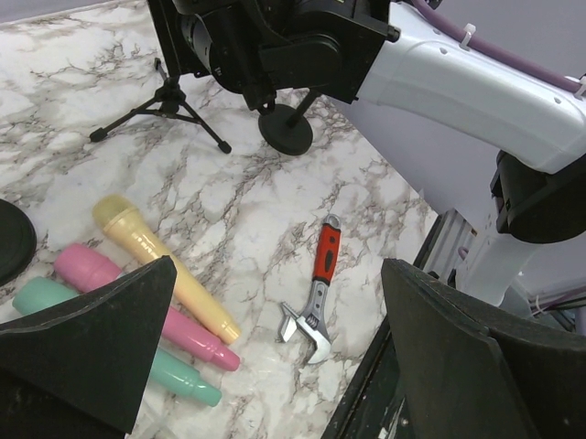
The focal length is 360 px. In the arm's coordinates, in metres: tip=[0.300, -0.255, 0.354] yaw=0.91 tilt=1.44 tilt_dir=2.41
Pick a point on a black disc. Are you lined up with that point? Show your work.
Black disc: pixel (16, 230)
Going straight down, the gripper lands at: (153, 377)
Error right in the picture ≈ -0.173 m
Error up in the picture ≈ 0.134 m
Picture right, in the arm's axes = (cos(yaw), sin(yaw)) = (cos(0.91), sin(0.91)) = (0.614, 0.790)
Picture up, in the arm's axes = (-sin(yaw), cos(yaw)) = (-0.790, 0.614)
Move = error right · picture right + error up · picture up = -0.173 · (0.614, 0.790) + 0.134 · (-0.790, 0.614) = (-0.212, -0.054) m
Target = tip + move = (0.300, -0.255) + (-0.212, -0.054) = (0.088, -0.309) m
Length of the move = √((-0.212)² + (-0.054)²) = 0.219 m
Lined up (within 0.02 m)? 0.219 ≥ 0.02, so no
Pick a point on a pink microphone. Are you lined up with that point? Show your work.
Pink microphone: pixel (86, 269)
Going straight down, the gripper lands at: (153, 377)
Error right in the picture ≈ -0.094 m
Error up in the picture ≈ 0.094 m
Picture right, in the arm's axes = (cos(yaw), sin(yaw)) = (cos(0.91), sin(0.91)) = (0.614, 0.790)
Picture up, in the arm's axes = (-sin(yaw), cos(yaw)) = (-0.790, 0.614)
Move = error right · picture right + error up · picture up = -0.094 · (0.614, 0.790) + 0.094 · (-0.790, 0.614) = (-0.132, -0.017) m
Target = tip + move = (0.300, -0.255) + (-0.132, -0.017) = (0.168, -0.272) m
Length of the move = √((-0.132)² + (-0.017)²) = 0.133 m
Lined up (within 0.02 m)? 0.133 ≥ 0.02, so no
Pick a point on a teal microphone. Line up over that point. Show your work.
Teal microphone: pixel (41, 293)
Going straight down, the gripper lands at: (153, 377)
Error right in the picture ≈ -0.125 m
Error up in the picture ≈ 0.063 m
Picture right, in the arm's axes = (cos(yaw), sin(yaw)) = (cos(0.91), sin(0.91)) = (0.614, 0.790)
Picture up, in the arm's axes = (-sin(yaw), cos(yaw)) = (-0.790, 0.614)
Move = error right · picture right + error up · picture up = -0.125 · (0.614, 0.790) + 0.063 · (-0.790, 0.614) = (-0.127, -0.060) m
Target = tip + move = (0.300, -0.255) + (-0.127, -0.060) = (0.173, -0.315) m
Length of the move = √((-0.127)² + (-0.060)²) = 0.140 m
Lined up to begin with (within 0.02 m)? 0.140 ≥ 0.02, so no
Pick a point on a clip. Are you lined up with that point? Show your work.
Clip: pixel (471, 29)
Going straight down, the gripper lands at: (153, 377)
Error right in the picture ≈ 0.120 m
Error up in the picture ≈ 0.188 m
Picture right, in the arm's axes = (cos(yaw), sin(yaw)) = (cos(0.91), sin(0.91)) = (0.614, 0.790)
Picture up, in the arm's axes = (-sin(yaw), cos(yaw)) = (-0.790, 0.614)
Move = error right · picture right + error up · picture up = 0.120 · (0.614, 0.790) + 0.188 · (-0.790, 0.614) = (-0.075, 0.210) m
Target = tip + move = (0.300, -0.255) + (-0.075, 0.210) = (0.225, -0.045) m
Length of the move = √((-0.075)² + 0.210²) = 0.223 m
Lined up (within 0.02 m)? 0.223 ≥ 0.02, so no
